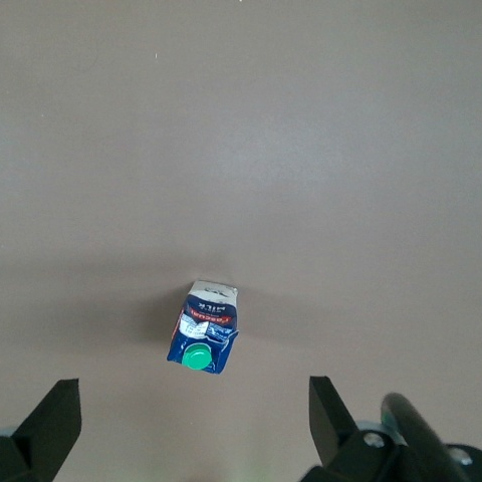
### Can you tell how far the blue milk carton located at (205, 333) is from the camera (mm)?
Roughly 458 mm.

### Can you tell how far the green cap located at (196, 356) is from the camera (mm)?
Roughly 456 mm.

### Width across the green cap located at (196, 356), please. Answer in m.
About 0.033 m.

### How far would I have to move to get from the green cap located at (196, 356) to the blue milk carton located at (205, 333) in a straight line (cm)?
Just about 2.9 cm.

